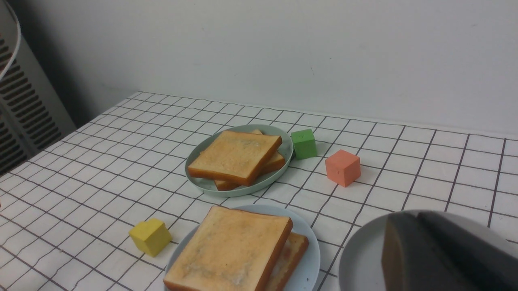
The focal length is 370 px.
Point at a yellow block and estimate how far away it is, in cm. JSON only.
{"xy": [150, 235], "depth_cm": 48.1}
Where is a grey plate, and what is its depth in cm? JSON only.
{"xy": [360, 272], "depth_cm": 40.8}
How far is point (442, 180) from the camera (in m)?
0.501
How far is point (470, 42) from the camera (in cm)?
49.6
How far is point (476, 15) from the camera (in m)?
0.473
